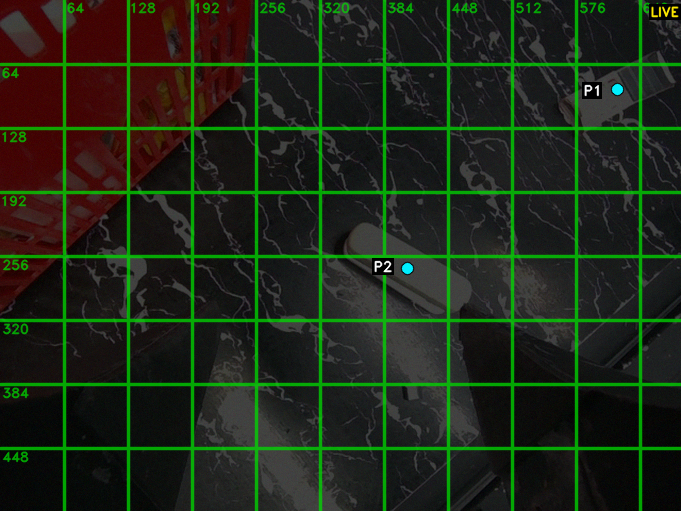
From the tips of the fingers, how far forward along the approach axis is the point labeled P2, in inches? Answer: 4.7
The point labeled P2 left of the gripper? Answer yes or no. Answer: no
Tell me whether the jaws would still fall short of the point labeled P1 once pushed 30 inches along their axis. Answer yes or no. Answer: no
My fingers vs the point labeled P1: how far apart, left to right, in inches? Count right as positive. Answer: +11.0
